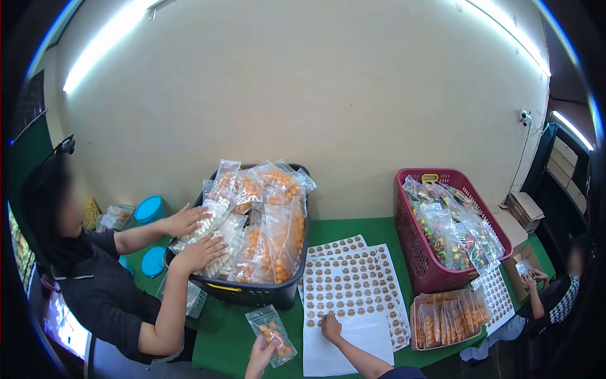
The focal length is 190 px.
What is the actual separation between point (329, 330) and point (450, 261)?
0.44m

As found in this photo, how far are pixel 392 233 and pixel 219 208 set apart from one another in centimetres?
83.7

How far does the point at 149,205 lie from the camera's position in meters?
0.86

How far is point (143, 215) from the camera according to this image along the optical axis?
813mm

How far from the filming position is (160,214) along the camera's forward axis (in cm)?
88.3

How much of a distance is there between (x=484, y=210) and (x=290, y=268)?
0.86 meters

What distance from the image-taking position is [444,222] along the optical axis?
0.53m

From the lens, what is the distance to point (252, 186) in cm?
69.3

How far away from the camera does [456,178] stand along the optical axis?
78.9cm

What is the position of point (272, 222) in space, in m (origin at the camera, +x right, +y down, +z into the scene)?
(-0.099, 0.088, 0.554)

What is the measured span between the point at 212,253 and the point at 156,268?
630 mm

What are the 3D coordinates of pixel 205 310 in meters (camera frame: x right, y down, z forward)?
(-0.416, 0.484, 0.607)

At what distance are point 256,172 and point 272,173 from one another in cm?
6.0

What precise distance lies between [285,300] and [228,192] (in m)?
0.44

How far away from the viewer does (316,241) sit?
0.95 metres

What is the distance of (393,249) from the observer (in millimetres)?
857

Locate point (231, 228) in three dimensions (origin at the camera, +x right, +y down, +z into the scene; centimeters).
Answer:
(-24.0, 11.6, 58.4)

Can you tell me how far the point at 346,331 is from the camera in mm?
563
